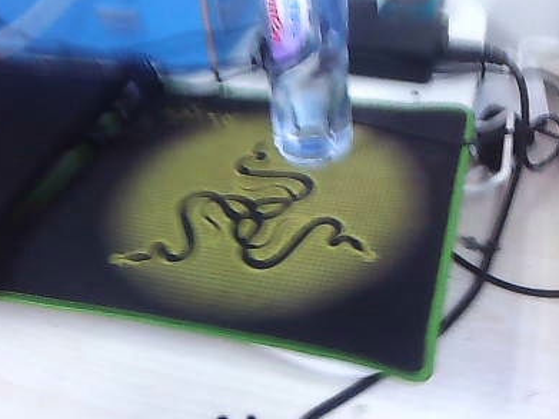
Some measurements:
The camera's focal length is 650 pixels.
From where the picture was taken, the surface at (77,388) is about 16.4 inches away.
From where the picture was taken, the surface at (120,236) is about 16.7 inches away.
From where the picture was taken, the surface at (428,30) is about 21.5 inches away.
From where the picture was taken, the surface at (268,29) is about 16.0 inches away.
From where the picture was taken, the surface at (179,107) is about 21.3 inches away.
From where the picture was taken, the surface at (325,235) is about 16.0 inches away.
